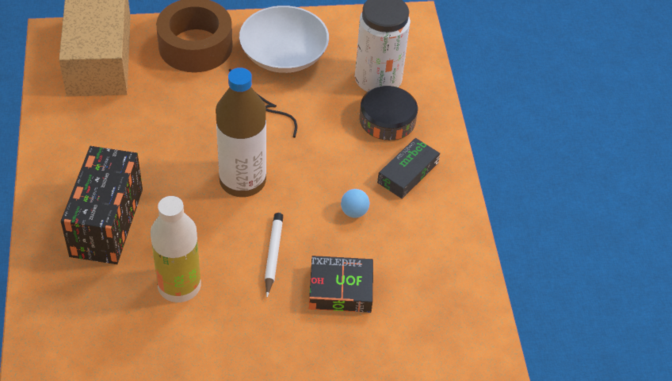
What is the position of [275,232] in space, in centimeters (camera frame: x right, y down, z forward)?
(-8.2, 5.6, 150.5)

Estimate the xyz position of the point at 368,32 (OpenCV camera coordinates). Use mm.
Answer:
(47, -226, 1598)

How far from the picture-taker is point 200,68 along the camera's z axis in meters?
1.70

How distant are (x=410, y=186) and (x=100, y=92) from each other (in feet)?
1.60

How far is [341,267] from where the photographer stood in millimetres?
1457

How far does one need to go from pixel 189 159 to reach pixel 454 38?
5.488ft

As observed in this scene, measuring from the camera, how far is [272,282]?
145.8 cm

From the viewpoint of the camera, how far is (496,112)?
295.8cm

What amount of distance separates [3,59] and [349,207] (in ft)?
5.82

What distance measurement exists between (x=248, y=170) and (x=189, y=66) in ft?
0.87

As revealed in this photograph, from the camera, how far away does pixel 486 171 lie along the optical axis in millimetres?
2827

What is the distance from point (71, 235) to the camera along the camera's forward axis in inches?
56.57

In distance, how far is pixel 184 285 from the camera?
1416 mm

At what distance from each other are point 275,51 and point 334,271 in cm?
44.0

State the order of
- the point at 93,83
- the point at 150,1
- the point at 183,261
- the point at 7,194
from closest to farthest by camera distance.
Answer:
1. the point at 183,261
2. the point at 93,83
3. the point at 7,194
4. the point at 150,1

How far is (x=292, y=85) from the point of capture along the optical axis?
169.6cm

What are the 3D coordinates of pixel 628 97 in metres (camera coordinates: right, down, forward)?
(0.796, -0.253, 3.017)

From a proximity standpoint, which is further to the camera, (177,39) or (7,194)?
(7,194)

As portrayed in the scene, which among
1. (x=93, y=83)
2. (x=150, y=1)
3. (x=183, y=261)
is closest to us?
(x=183, y=261)

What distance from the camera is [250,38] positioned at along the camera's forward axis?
1729 mm

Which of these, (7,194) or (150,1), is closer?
(7,194)

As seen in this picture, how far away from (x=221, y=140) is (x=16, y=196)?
30.5 centimetres
